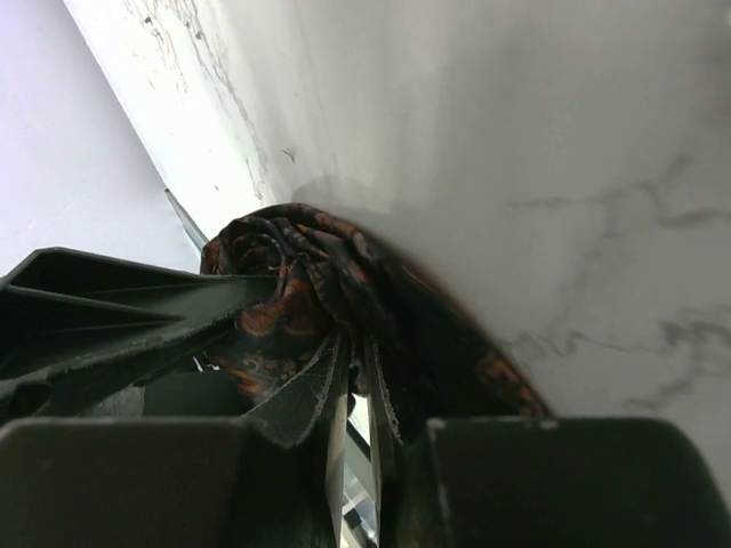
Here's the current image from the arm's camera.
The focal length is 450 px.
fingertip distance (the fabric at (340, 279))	0.03 m
